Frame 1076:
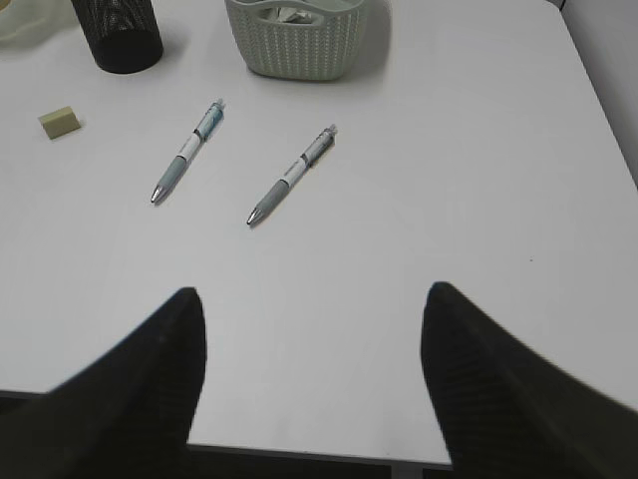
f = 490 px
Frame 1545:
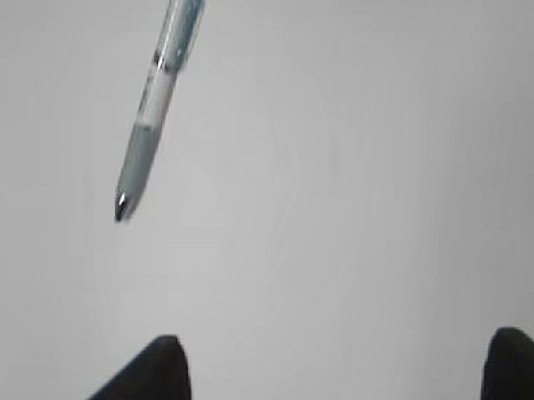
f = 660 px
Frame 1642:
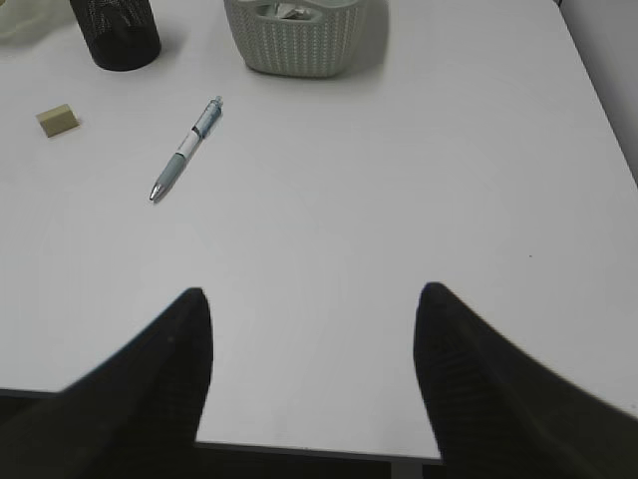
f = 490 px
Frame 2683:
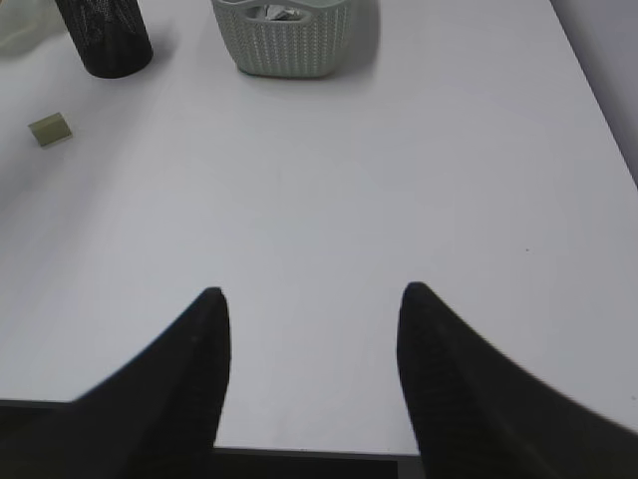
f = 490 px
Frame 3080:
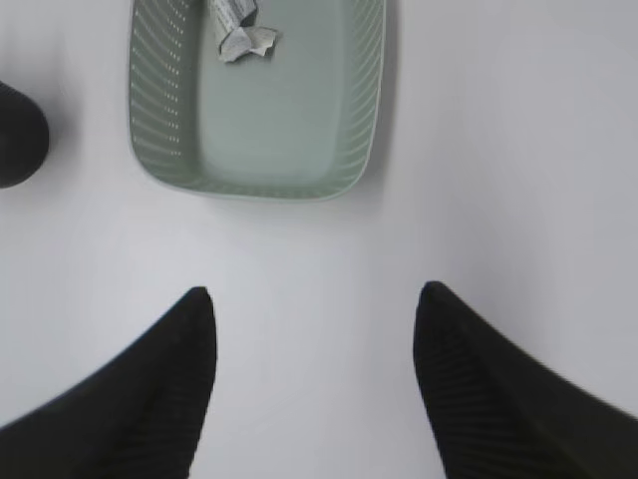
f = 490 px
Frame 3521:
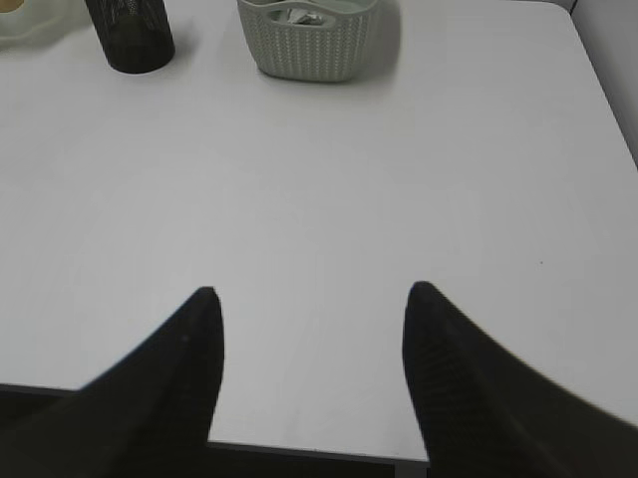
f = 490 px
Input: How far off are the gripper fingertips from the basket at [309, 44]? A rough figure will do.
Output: 0.42 metres
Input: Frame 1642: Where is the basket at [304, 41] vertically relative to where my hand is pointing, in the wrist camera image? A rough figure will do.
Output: up 0.03 metres
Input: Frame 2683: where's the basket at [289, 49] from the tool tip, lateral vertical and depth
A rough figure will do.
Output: left 0.02 metres, up 0.03 metres, forward 0.42 metres
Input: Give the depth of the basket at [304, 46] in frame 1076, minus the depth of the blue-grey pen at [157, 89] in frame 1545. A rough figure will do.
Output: 0.16 metres
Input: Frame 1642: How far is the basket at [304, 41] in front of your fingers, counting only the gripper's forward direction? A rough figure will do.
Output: 0.42 metres
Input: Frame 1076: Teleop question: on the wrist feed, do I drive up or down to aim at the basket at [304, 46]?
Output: up
